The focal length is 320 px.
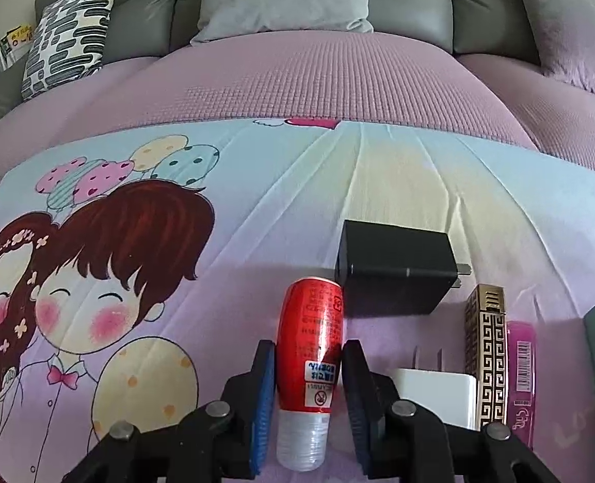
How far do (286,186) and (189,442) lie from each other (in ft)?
0.583

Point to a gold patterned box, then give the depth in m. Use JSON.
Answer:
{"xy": [488, 358], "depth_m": 0.115}

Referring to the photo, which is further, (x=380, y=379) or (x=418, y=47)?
(x=418, y=47)

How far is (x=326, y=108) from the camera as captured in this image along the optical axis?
0.327m

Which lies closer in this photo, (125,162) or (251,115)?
(125,162)

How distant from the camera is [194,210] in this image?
0.207 metres

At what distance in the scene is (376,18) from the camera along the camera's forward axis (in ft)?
2.050

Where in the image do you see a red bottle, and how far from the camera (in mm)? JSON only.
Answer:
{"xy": [311, 373], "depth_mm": 107}

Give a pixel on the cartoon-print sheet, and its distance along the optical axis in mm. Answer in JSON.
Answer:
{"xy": [256, 203], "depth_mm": 207}

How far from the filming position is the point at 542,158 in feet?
0.818

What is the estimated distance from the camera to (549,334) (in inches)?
5.18

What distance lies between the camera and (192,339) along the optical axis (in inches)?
5.80

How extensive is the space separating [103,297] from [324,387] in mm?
142

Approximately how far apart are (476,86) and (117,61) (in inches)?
38.01

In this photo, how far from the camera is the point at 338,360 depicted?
0.373 feet

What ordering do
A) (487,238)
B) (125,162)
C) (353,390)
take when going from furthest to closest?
(125,162), (487,238), (353,390)

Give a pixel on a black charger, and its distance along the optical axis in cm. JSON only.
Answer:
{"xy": [395, 270], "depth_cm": 12.5}

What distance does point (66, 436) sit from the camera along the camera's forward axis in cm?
11.0

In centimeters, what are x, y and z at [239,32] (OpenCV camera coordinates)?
(-13.1, -46.9, 58.6)

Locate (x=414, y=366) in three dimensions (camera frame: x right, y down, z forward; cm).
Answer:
(5.5, 5.8, 13.3)

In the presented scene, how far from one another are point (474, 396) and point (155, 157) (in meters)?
0.292

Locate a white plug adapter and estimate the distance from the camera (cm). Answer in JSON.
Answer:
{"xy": [436, 392], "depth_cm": 10.5}
